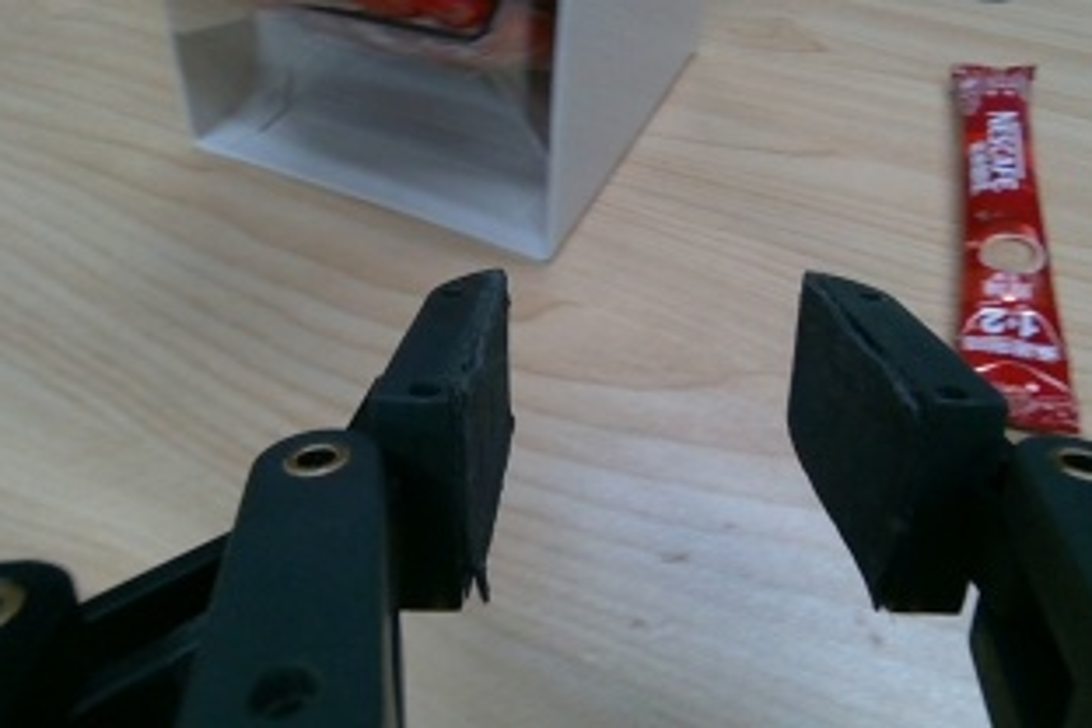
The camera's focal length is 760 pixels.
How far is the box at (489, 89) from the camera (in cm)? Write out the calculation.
True span ≈ 16.8 cm
Endpoints: (226, 155), (695, 39)
Span in pixels = √((695 - 226)² + (155 - 39)²) = 483 px
Distance from the camera = focal length × true span / span in pixels = 760 × 16.8 / 483 = 26.4 cm
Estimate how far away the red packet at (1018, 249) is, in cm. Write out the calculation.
True span ≈ 2.1 cm
Endpoints: (966, 256), (1049, 246)
Span in pixels = √((1049 - 966)² + (256 - 246)²) = 84 px
Distance from the camera = focal length × true span / span in pixels = 760 × 2.1 / 84 = 19.0 cm
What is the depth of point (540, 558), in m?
0.163
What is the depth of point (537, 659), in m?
0.150
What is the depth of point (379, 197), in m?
0.238
